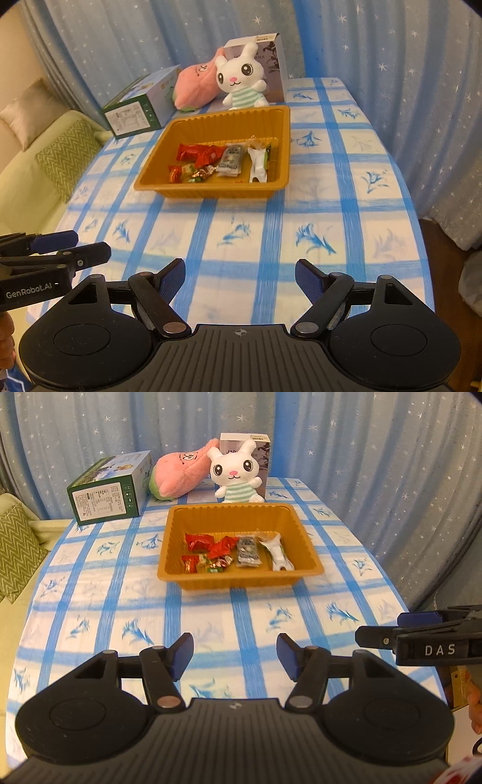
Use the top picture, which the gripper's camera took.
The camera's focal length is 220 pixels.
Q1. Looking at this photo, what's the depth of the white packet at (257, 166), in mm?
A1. around 391 mm

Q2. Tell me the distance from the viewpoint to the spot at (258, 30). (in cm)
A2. around 54.4 cm

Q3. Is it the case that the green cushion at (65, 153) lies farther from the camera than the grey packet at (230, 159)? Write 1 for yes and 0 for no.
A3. 1

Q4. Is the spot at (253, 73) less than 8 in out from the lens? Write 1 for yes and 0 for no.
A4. 0

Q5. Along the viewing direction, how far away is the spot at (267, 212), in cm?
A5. around 36.1 cm

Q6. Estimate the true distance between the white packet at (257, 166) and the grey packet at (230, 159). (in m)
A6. around 0.059 m

